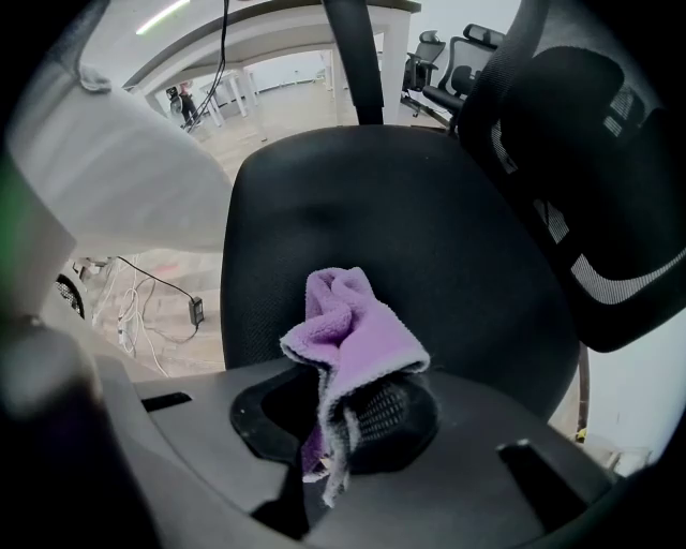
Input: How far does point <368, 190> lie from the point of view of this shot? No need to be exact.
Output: Around 17 cm.
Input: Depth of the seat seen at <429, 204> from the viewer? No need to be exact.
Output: 17 cm from the camera.
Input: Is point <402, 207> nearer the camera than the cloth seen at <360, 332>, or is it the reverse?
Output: The closer one is the cloth seen at <360, 332>.
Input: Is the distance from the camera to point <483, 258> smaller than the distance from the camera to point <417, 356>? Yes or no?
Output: no
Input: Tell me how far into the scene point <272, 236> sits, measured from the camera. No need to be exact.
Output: It's roughly 16 cm from the lens.
